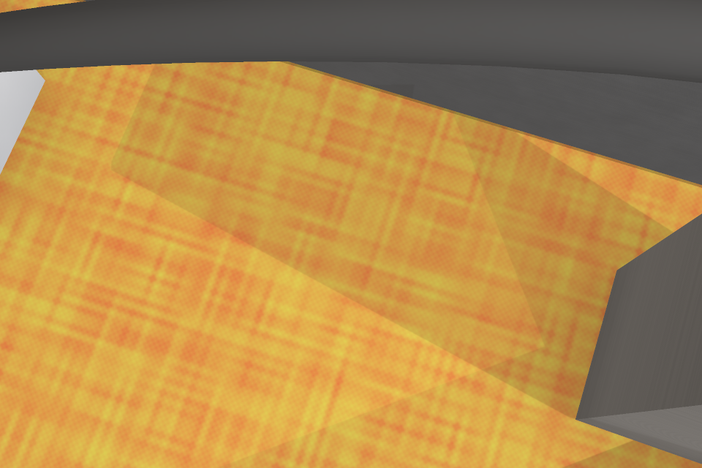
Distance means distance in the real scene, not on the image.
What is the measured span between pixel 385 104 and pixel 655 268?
12.5 cm

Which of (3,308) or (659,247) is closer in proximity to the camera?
(659,247)

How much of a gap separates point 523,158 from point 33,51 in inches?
7.90

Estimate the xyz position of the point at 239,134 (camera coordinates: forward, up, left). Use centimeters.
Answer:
(32.8, 3.9, 4.4)

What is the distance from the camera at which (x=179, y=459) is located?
297 mm

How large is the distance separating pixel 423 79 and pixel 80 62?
518 millimetres

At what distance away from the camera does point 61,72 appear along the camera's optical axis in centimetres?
33.5

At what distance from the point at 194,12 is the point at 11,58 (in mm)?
58

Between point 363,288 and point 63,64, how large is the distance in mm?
160

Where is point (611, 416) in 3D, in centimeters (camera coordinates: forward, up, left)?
(25.8, -5.7, -8.2)

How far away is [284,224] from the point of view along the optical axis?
319 mm

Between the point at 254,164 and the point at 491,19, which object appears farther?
the point at 254,164

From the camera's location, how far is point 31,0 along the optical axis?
0.343 meters

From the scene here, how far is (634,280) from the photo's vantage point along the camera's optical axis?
0.927 feet

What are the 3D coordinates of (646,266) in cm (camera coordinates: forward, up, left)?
(27.4, -1.1, -9.8)

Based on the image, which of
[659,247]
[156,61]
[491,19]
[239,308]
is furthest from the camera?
[239,308]

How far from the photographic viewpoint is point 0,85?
0.302 metres

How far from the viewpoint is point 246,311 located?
1.019 ft

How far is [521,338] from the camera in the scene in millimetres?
308

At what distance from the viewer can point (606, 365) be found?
281mm

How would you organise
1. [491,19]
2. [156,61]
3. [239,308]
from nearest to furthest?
[491,19] < [156,61] < [239,308]

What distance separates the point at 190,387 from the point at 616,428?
0.499ft

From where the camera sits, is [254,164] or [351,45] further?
[254,164]
